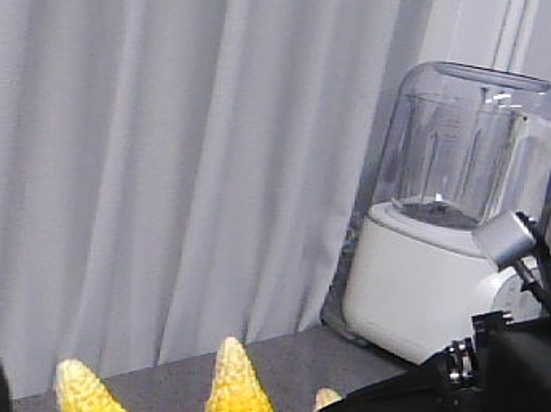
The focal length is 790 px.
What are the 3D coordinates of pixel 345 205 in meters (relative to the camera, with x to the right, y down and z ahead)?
(0.088, -0.001, 0.992)

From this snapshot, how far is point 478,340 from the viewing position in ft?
1.366

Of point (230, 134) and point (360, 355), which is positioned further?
point (360, 355)

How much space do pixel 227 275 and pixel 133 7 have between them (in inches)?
13.61

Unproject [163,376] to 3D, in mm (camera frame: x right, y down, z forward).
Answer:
(-119, 181, 839)

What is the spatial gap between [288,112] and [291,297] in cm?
24.3

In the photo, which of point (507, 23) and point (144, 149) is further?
point (507, 23)

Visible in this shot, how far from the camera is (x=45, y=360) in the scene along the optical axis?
2.509ft

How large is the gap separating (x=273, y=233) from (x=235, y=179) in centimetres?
9.8

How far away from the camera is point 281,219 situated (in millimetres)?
927

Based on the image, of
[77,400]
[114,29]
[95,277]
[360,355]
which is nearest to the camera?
[77,400]

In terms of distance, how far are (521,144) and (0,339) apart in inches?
24.65

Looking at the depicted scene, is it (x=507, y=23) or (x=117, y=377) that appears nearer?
(x=117, y=377)

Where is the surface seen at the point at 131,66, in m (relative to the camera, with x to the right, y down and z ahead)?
(-0.130, -0.127, 0.711)

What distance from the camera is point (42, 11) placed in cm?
65.7

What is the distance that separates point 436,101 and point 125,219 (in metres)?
0.414

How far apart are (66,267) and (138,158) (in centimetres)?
12.4

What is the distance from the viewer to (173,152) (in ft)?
2.604

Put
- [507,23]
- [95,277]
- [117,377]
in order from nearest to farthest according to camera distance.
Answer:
1. [95,277]
2. [117,377]
3. [507,23]

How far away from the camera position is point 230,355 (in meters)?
0.455

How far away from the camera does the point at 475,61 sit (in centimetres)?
109.8

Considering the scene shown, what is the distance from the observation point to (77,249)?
746mm

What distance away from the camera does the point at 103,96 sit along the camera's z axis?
709 millimetres
